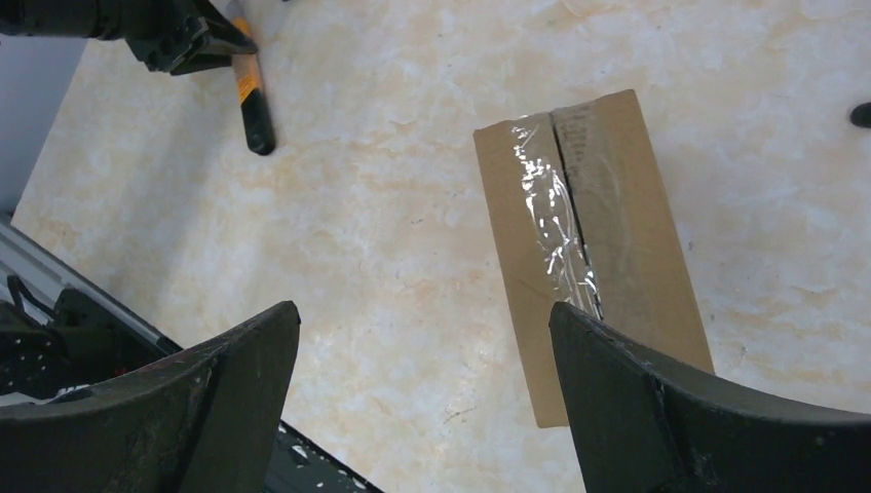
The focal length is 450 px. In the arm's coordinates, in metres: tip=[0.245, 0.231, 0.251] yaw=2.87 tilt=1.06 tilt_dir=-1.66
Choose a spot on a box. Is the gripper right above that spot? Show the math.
Box: pixel (584, 233)
Going straight down, the gripper lands at: (513, 317)
Error right in the image ≈ 0.056 m
Error up in the image ≈ 0.045 m
Image right, in the arm's axes = (cos(yaw), sin(yaw)) = (cos(2.87), sin(2.87)) = (-0.963, 0.268)
Image up, in the arm's axes = (-sin(yaw), cos(yaw)) = (-0.268, -0.963)
Move = error right * image right + error up * image up = 0.056 * (-0.963, 0.268) + 0.045 * (-0.268, -0.963) = (-0.066, -0.028) m
Goal = tip + move = (0.245, 0.231) + (-0.066, -0.028) = (0.179, 0.203) m
Distance to move = sqrt((-0.066)^2 + (-0.028)^2) = 0.072 m
Lined up (within 0.02 m)? 0.072 >= 0.02, so no
